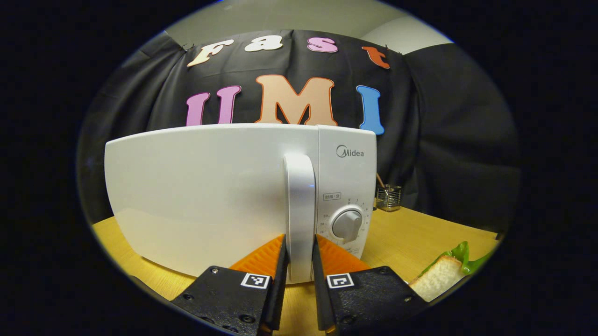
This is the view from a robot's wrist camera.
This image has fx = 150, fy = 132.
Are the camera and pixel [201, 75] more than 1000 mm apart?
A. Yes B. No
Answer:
B
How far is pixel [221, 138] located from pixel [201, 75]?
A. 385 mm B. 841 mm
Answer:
B
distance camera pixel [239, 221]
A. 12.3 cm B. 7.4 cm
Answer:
A
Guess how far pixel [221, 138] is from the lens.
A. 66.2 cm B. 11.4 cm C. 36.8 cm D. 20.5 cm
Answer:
B
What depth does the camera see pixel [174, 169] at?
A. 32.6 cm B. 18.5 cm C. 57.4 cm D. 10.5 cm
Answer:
D
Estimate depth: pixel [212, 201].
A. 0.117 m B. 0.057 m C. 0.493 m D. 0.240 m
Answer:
A
